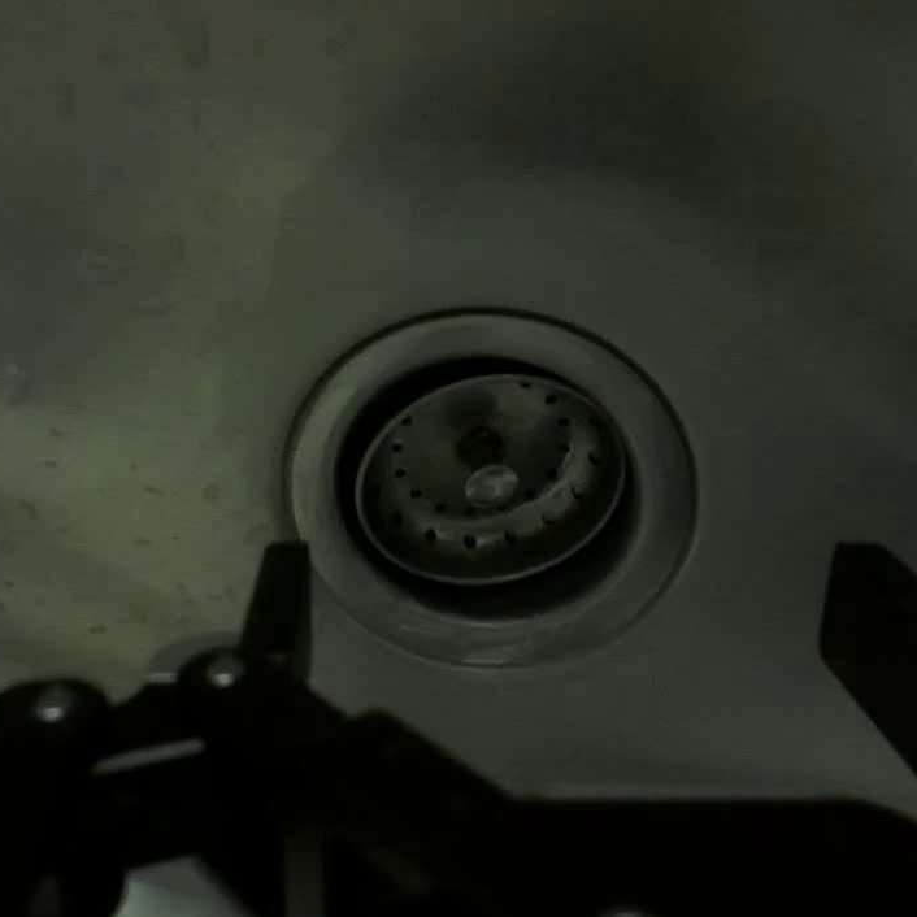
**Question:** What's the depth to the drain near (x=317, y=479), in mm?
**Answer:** 276 millimeters

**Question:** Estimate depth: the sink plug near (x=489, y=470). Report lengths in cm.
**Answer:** 28.1 centimeters

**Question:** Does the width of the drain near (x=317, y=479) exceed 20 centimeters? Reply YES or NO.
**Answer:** NO

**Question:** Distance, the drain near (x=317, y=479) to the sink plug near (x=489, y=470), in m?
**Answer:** 0.051 meters

